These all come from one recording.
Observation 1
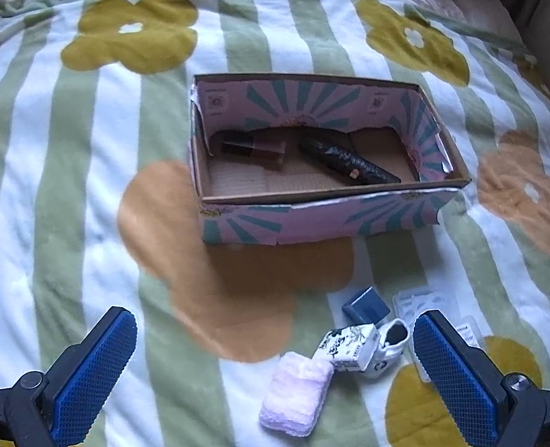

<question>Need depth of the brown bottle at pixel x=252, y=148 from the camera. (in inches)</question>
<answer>16.3 inches</answer>
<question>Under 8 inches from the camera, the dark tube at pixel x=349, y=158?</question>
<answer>No</answer>
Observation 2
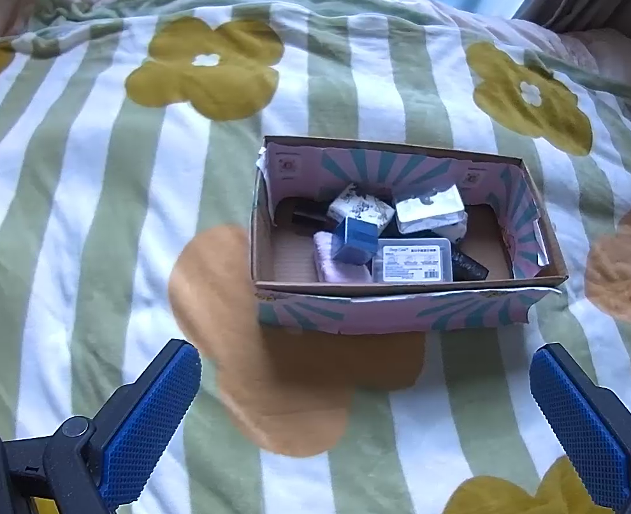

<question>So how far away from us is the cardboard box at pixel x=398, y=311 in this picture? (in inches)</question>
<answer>14.2 inches</answer>
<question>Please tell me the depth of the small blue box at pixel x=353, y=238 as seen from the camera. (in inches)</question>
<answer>15.5 inches</answer>
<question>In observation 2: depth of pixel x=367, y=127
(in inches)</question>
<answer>20.6 inches</answer>
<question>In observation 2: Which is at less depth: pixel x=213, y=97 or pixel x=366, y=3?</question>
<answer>Pixel x=213, y=97</answer>
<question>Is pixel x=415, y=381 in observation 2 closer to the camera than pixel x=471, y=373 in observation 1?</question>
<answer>No</answer>
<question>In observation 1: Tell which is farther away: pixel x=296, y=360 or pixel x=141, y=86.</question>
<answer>Pixel x=141, y=86</answer>
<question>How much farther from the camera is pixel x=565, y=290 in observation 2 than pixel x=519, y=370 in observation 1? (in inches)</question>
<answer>5.8 inches</answer>
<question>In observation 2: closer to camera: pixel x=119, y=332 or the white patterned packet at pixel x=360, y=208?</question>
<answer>Pixel x=119, y=332</answer>
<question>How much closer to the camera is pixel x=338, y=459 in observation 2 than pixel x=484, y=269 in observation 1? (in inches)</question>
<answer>2.6 inches</answer>
